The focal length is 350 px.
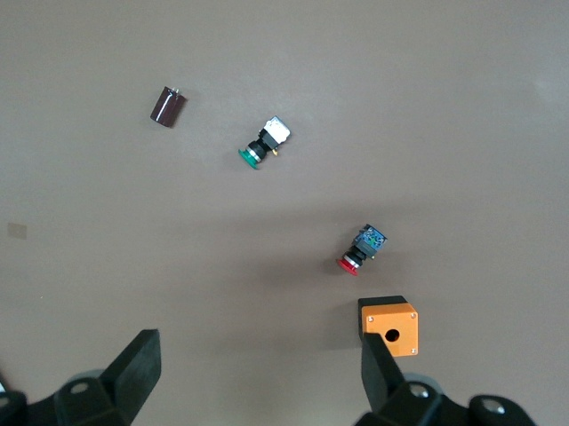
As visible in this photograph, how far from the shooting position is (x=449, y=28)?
49.8 cm

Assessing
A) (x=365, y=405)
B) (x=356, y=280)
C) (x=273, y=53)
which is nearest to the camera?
(x=273, y=53)

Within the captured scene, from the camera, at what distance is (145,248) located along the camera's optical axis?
21.81 inches

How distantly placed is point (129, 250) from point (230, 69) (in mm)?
326

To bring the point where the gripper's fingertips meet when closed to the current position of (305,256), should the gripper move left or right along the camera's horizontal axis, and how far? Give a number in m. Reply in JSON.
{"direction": "right", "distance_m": 0.041}

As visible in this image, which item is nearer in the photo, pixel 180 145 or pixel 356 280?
pixel 180 145

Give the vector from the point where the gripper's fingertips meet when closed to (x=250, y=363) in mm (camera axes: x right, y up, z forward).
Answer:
(-52, -198, 427)

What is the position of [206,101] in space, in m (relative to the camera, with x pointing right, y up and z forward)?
(-0.120, 0.169, 0.515)

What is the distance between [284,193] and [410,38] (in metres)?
0.294

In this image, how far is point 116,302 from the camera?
570 mm

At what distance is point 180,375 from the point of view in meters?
0.594

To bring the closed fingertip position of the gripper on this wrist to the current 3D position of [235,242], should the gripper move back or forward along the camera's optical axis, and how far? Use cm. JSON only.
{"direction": "forward", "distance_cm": 38.9}

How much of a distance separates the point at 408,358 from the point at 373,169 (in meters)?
0.334

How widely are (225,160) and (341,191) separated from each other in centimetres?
18.7

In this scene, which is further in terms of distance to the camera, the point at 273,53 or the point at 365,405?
the point at 365,405

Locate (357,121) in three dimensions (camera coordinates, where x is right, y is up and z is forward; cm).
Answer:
(10.8, 14.2, 52.1)

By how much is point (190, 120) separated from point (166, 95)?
0.160ft

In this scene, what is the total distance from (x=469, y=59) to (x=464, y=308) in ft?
1.301

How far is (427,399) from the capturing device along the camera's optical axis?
100mm

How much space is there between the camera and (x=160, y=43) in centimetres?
50.0

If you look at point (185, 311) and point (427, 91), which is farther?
point (185, 311)

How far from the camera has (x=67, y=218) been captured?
545 mm

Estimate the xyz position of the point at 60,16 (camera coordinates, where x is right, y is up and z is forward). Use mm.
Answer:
(-326, 287, 493)

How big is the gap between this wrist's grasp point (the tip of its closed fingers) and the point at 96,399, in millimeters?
76

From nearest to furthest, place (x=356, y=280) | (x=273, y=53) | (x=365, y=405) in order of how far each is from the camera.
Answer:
(x=273, y=53), (x=356, y=280), (x=365, y=405)

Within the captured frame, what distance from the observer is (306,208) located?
544 millimetres

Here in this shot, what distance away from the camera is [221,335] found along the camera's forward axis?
1.908 ft
